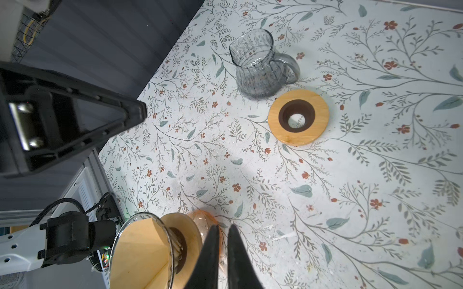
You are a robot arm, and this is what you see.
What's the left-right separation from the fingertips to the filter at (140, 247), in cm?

left 11.6 cm

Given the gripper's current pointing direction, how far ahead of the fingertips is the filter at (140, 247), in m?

0.081 m

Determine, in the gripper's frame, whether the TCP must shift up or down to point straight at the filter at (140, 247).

down

